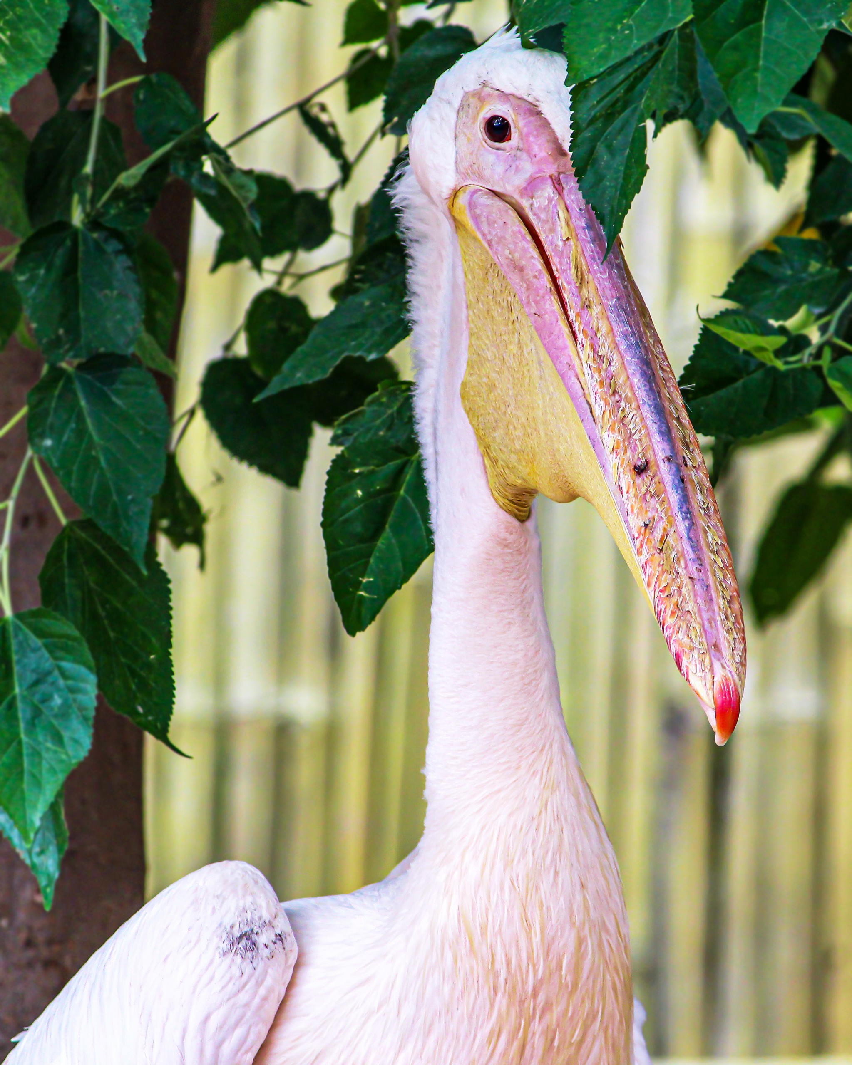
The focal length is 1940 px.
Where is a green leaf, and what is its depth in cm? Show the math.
Position in the image: (376, 506)
Edges: (359, 632), (387, 387)
Size in the image = √((387 - 359)² + (632 - 387)²) = 247 px
Physical size ≈ 14.0 cm
Depth = focal length × physical size / size in the image = 1940 × 14.0 / 247 = 110.0 cm
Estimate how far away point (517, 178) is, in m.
0.982
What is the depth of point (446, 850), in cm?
106.4
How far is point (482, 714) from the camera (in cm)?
106.2
